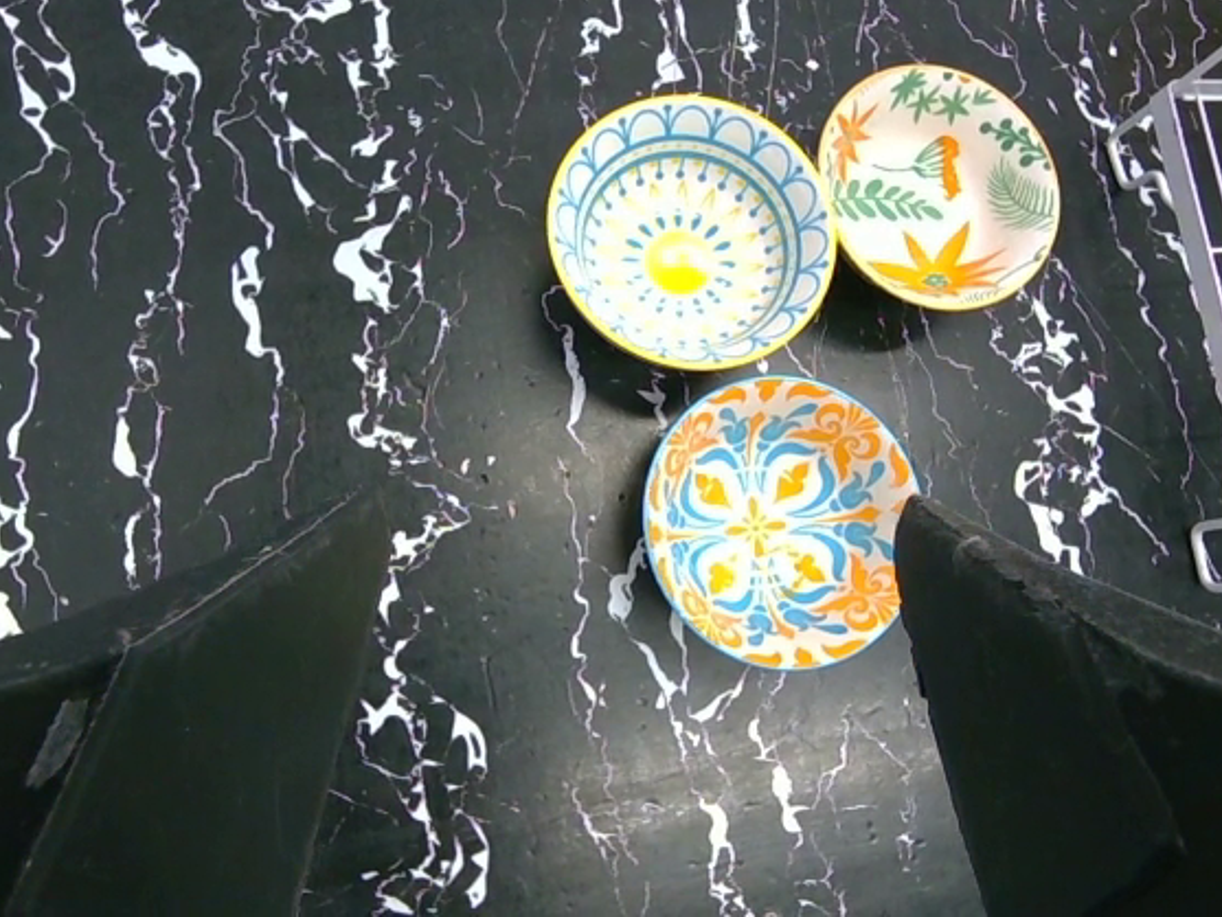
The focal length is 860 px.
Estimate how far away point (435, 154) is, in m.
0.42
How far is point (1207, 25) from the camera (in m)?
0.52
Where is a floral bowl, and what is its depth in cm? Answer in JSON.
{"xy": [937, 170], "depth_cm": 44.6}
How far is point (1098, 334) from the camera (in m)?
0.46
